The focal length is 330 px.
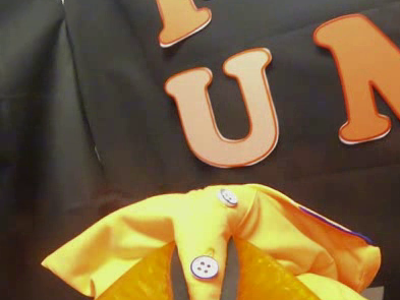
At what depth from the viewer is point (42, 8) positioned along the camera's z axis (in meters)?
1.233

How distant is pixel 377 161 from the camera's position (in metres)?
0.712

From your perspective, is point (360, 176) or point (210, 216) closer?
point (210, 216)

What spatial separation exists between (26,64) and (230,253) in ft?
4.238

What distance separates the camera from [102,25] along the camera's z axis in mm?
1186

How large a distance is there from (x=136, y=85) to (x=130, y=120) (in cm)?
14.4

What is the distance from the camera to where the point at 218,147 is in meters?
0.942

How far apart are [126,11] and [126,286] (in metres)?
1.229

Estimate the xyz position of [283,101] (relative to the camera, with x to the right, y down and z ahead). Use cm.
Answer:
(21.2, -13.8, 81.7)

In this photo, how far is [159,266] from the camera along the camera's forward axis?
0.122 m

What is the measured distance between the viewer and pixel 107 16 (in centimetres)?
117.5

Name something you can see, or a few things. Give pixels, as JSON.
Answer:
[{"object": "yellow-orange shirt", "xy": [255, 221]}]

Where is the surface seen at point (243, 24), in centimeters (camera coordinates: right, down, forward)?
(12.3, -40.0, 86.2)

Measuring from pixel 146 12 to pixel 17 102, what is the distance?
0.601 metres

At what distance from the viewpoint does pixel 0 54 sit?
1042 mm

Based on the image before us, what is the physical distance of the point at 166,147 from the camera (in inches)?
42.14

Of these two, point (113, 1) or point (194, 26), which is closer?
point (194, 26)

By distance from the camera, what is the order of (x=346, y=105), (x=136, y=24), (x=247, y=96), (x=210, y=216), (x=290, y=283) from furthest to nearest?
(x=136, y=24), (x=247, y=96), (x=346, y=105), (x=210, y=216), (x=290, y=283)
